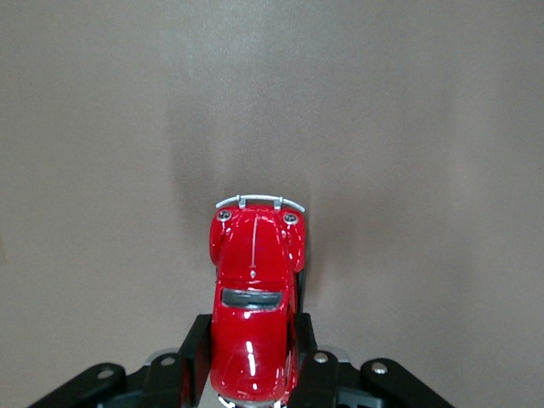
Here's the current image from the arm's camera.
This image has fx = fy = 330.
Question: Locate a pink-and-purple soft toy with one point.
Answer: I can't find the pink-and-purple soft toy in this picture.

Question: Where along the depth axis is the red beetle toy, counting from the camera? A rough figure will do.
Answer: around 14 cm

